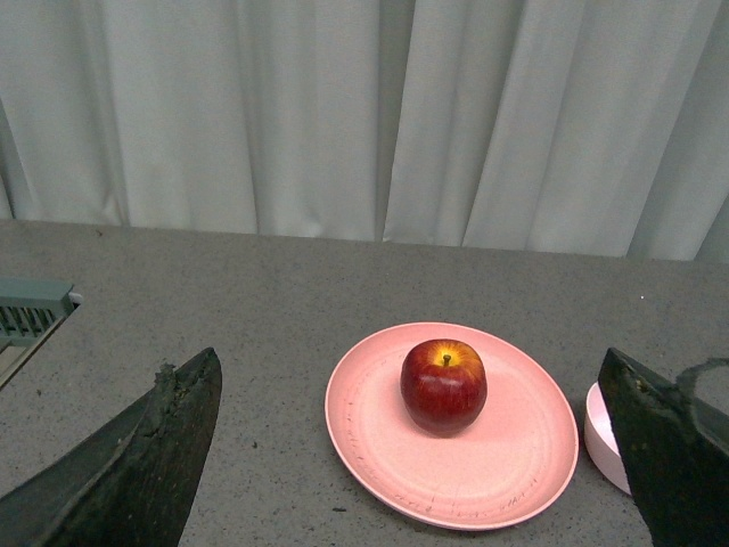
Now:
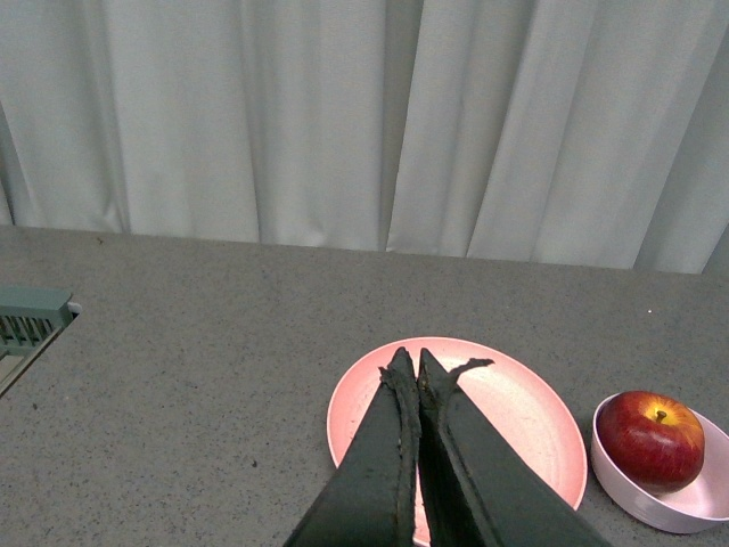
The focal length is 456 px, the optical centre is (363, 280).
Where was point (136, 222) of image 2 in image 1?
[135, 215]
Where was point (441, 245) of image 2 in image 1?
[437, 235]
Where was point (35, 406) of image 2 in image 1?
[39, 392]
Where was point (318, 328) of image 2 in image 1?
[316, 316]
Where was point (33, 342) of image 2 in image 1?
[35, 333]
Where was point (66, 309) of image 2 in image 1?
[68, 299]
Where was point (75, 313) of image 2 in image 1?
[77, 304]
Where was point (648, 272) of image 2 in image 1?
[641, 260]
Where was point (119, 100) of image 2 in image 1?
[117, 94]
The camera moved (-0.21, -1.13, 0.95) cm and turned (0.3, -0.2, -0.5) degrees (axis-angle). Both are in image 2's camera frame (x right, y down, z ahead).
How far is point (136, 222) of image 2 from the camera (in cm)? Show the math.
In image 1: (135, 215)
Lens distortion: small
Without the rotation = (135, 215) rotated by (-0.3, 0.2, 0.5) degrees = (138, 216)
Parallax in y = 216 - 222 = -6 px, too small to triangulate
Estimated depth ≈ 71.4 cm
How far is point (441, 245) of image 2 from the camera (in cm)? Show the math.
In image 1: (437, 235)
Lens distortion: small
Without the rotation = (437, 235) rotated by (-0.3, 0.2, 0.5) degrees = (439, 238)
Parallax in y = 238 - 245 = -7 px, too small to triangulate
Estimated depth ≈ 71.2 cm
